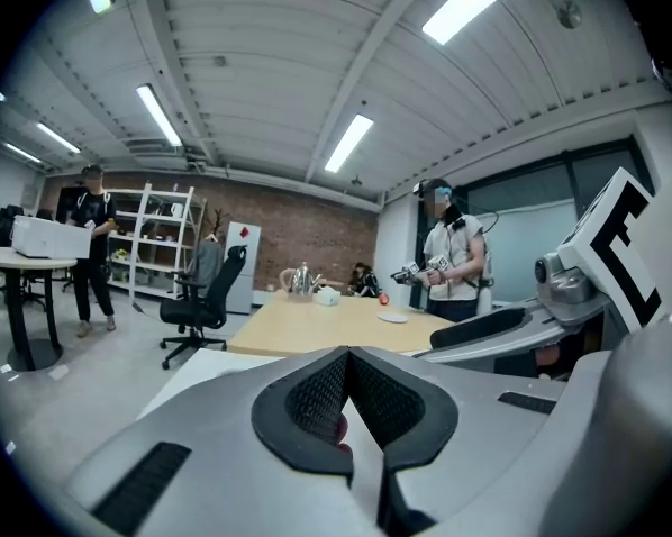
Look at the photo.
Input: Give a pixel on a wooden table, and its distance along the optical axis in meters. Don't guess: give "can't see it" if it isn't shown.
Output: (329, 321), 0.67 meters
